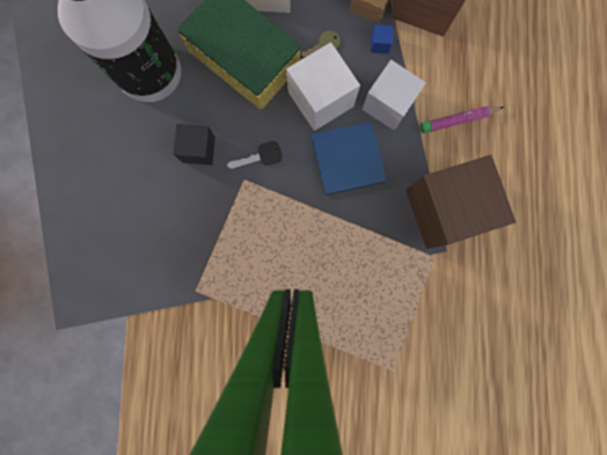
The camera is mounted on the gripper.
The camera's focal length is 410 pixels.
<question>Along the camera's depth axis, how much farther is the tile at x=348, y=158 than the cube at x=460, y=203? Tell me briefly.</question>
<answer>Just about 6.4 centimeters.</answer>
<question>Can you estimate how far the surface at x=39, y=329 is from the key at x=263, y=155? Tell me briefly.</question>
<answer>About 106.1 centimeters.</answer>
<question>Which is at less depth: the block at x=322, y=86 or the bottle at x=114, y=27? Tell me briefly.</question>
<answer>Closer: the bottle</answer>
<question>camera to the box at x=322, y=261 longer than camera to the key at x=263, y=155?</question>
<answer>no</answer>
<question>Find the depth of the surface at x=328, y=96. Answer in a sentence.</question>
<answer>The surface at x=328, y=96 sits about 37.9 centimeters away.</answer>
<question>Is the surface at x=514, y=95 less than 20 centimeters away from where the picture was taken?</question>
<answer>no</answer>
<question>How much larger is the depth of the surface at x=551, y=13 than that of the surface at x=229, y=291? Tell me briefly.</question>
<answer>10.1 centimeters behind.</answer>
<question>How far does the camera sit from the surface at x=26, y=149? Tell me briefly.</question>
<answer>Maybe 120.8 centimeters.</answer>
